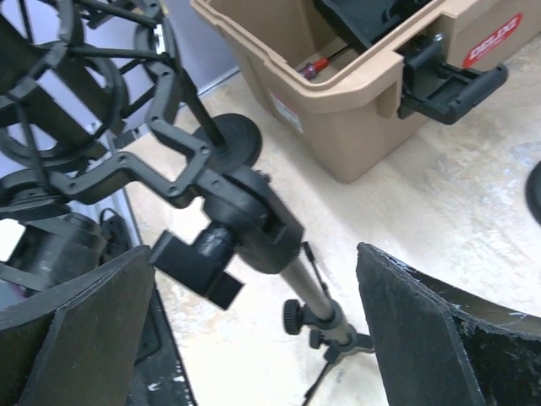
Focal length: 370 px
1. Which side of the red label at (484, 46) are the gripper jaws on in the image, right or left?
Left
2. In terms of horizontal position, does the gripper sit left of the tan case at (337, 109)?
Yep
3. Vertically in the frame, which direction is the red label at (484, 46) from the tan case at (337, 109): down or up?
Up
